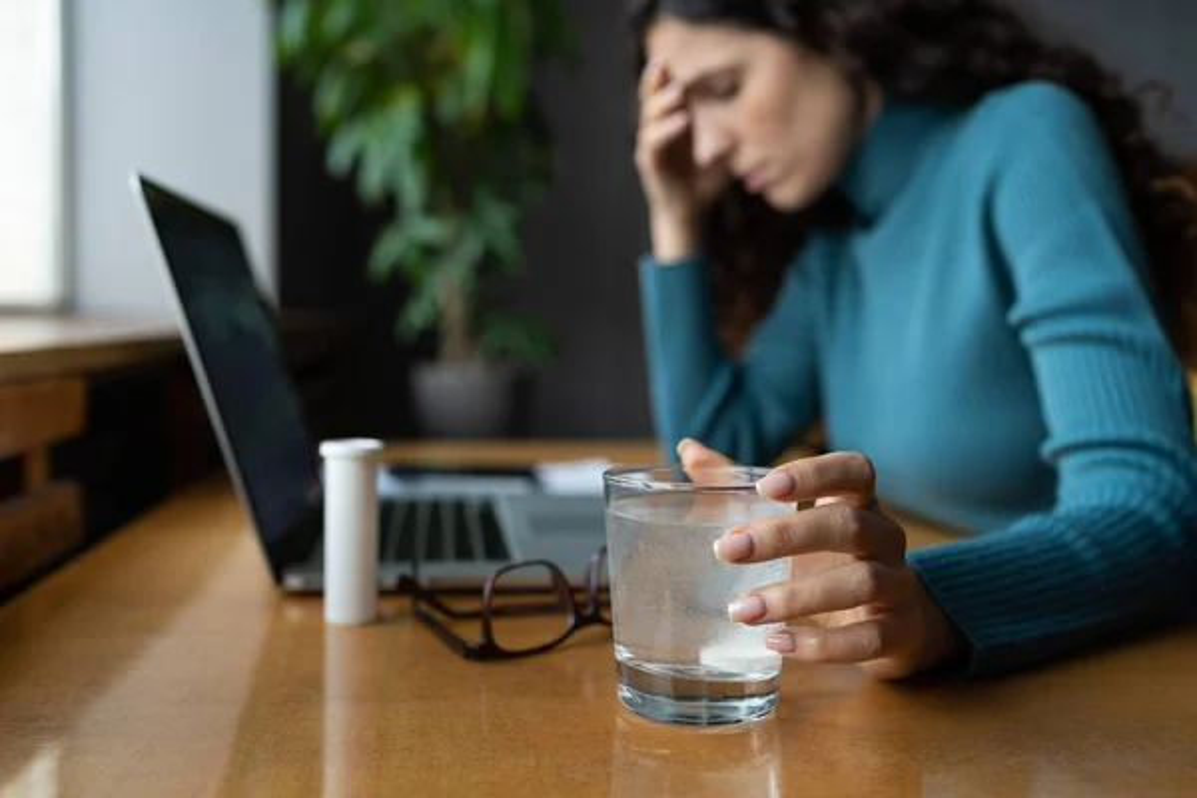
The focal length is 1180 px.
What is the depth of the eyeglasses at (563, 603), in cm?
72.3
